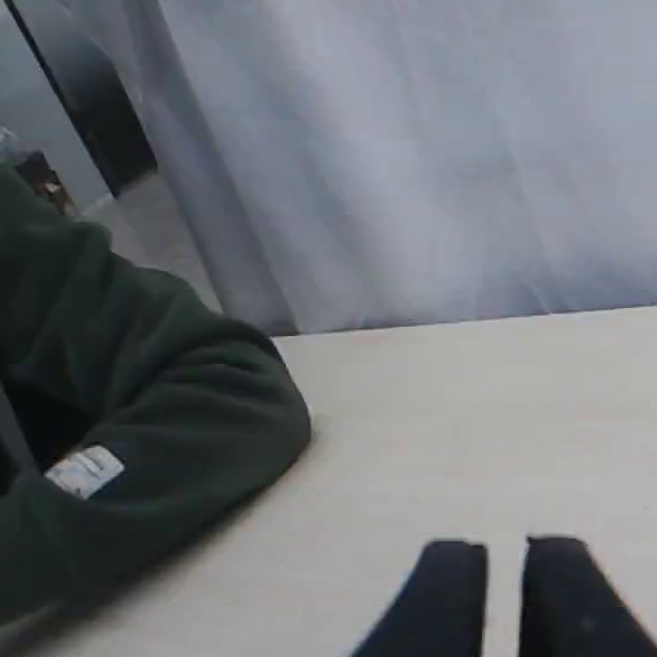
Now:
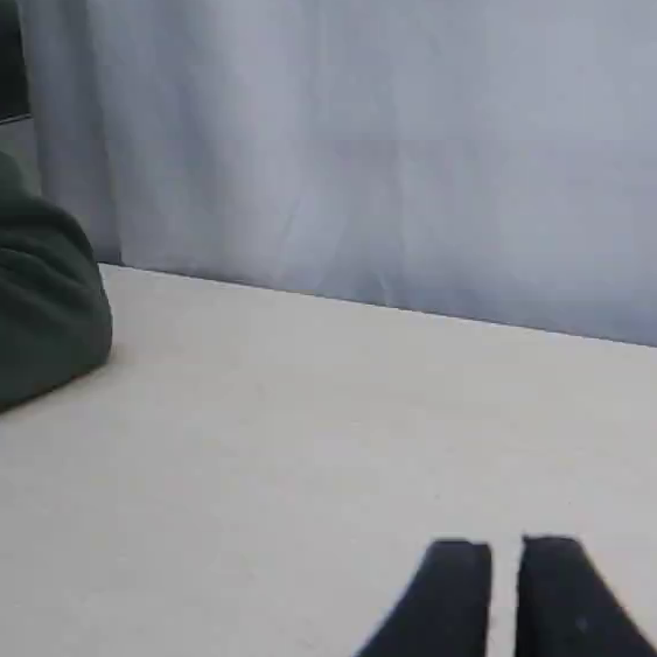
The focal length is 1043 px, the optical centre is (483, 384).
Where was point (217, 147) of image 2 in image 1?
[351, 207]
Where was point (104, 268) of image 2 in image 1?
[286, 351]
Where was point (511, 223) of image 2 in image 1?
[640, 206]
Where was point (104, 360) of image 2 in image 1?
[310, 439]
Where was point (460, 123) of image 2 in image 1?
[567, 126]
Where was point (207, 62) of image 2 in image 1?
[321, 134]
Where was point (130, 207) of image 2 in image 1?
[289, 279]
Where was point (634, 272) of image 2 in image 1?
out of view
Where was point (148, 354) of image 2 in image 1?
[344, 419]
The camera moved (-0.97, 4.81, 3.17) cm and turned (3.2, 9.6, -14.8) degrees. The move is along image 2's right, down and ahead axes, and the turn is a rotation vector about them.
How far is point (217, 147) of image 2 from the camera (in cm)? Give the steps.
Match in image 1: (351, 207)
Lens distortion: small
With the camera's turn undone = (351, 207) rotated by (-3.2, -9.6, 14.8) degrees = (216, 210)
Shift in y = 210 - 147 = 63 px
Pixels from centre = 210 - 384 = -174 px
Depth = (focal length × move down - pixels from centre × move ahead) / shift = (1043 × 4.81 - (-174) × 3.17) / 63 = (5016.83 - (-551.58)) / 63 = 5568.41 / 63 = 88.4 cm
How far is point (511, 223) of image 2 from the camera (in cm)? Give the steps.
Match in image 1: (640, 206)
Lens distortion: small
With the camera's turn undone = (640, 206) rotated by (-3.2, -9.6, 14.8) degrees = (497, 290)
Shift in y = 290 - 223 = 67 px
Pixels from centre = 290 - 384 = -94 px
Depth = (focal length × move down - pixels from centre × move ahead) / shift = (1043 × 4.81 - (-94) × 3.17) / 67 = (5016.83 - (-297.98)) / 67 = 5314.81 / 67 = 79.3 cm
